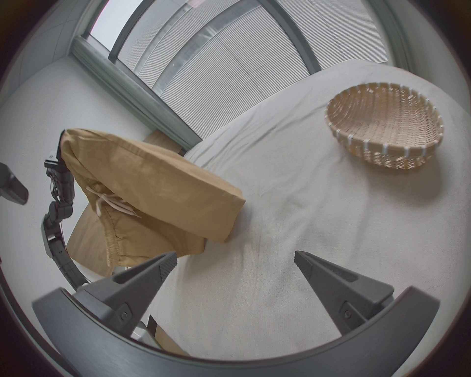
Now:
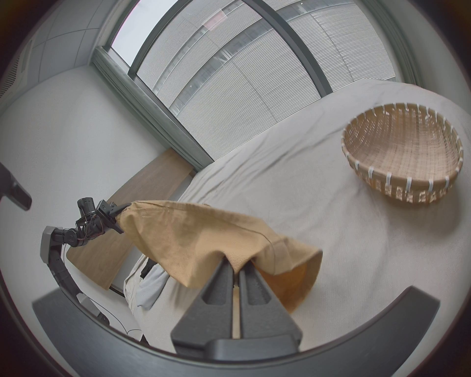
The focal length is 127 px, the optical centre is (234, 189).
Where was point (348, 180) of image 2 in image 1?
[332, 149]
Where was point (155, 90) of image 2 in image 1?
[136, 71]
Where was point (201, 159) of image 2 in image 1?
[189, 139]
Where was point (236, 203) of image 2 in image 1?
[228, 176]
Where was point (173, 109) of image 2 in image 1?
[156, 90]
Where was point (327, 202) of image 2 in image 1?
[312, 168]
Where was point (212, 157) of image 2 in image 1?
[200, 136]
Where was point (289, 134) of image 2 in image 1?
[277, 109]
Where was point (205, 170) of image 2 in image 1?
[194, 149]
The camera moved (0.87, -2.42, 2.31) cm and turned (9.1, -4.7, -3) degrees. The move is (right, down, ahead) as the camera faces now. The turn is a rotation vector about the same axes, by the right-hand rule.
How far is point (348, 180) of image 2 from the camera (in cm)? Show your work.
Same point in image 1: (332, 149)
Lens distortion: too large to triangulate
Depth by eye ≈ 22.1 cm
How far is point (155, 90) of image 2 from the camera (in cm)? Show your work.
Same point in image 1: (136, 71)
Lens distortion: too large to triangulate
Depth by eye ≈ 113.2 cm
